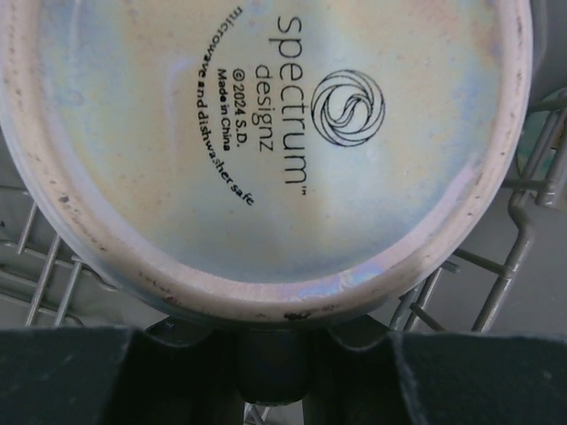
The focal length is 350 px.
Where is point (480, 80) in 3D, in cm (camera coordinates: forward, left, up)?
(6.4, -3.7, 2.5)

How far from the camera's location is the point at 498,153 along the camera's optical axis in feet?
0.222

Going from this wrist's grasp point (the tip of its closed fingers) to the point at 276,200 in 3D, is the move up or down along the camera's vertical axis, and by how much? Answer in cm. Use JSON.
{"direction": "up", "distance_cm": 2.3}

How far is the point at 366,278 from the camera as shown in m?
0.069

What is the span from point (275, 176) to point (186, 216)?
1.8 cm

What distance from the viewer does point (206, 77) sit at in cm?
6.1

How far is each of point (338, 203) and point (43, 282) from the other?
0.186 meters

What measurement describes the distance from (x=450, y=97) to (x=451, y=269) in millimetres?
169

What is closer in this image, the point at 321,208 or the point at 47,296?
the point at 321,208

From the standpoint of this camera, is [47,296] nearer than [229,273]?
No

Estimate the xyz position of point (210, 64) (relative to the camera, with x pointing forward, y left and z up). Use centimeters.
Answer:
(6.0, 1.3, 2.6)

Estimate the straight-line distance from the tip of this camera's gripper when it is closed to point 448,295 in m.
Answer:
0.126

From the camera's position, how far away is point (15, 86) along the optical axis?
5.7 cm

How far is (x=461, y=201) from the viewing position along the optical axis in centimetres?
6.9

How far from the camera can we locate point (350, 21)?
0.198ft

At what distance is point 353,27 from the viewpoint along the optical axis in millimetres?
60

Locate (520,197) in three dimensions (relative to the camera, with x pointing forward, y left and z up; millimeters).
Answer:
(209, -144, 11)

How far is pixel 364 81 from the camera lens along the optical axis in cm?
6.2

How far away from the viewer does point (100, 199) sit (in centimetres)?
6.2

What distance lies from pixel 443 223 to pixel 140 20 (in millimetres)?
67

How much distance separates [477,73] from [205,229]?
5.8cm

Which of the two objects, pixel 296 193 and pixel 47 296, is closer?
pixel 296 193

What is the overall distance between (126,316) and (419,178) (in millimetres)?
180

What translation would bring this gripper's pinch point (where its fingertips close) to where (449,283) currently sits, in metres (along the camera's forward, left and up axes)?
(0.062, -0.105, -0.022)

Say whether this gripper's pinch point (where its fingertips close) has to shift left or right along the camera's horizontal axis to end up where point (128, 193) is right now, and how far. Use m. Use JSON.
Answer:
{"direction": "left", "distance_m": 0.024}
